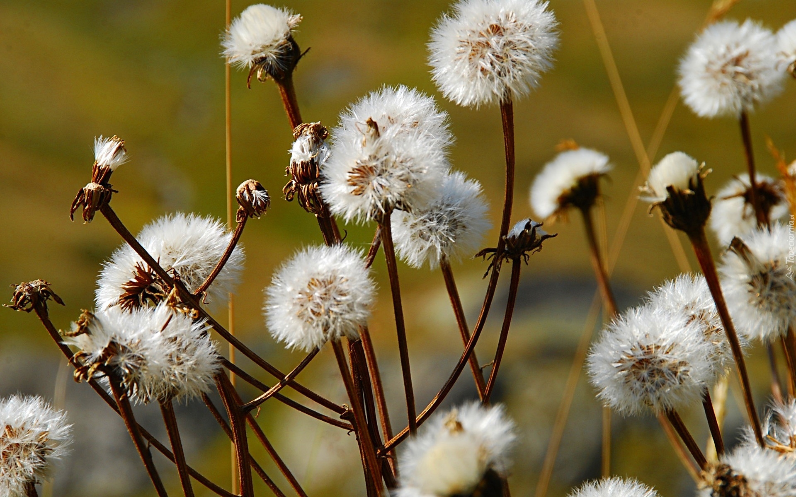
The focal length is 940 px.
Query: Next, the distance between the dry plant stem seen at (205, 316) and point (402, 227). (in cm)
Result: 6 centimetres
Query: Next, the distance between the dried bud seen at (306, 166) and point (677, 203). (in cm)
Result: 8 centimetres
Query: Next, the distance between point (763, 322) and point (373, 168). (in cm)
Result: 10 centimetres
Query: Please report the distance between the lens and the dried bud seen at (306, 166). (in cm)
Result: 22 centimetres
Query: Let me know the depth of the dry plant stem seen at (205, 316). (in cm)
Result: 21 centimetres
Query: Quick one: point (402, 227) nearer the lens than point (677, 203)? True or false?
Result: false
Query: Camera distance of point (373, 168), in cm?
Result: 21 centimetres
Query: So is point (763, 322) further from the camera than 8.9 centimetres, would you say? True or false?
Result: true
